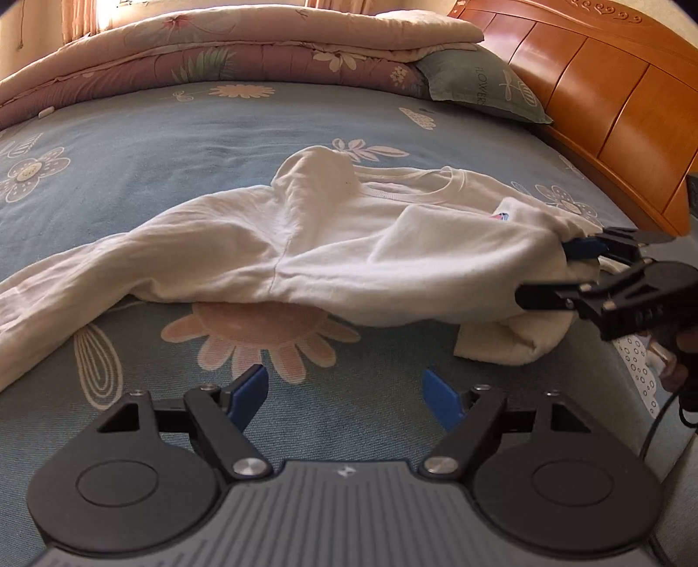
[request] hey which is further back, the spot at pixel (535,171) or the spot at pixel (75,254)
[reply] The spot at pixel (535,171).
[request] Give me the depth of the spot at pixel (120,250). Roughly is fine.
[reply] 0.18 m.
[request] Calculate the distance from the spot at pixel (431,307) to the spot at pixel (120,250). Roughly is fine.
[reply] 0.21 m.
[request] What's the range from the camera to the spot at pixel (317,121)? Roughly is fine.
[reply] 0.50 m.
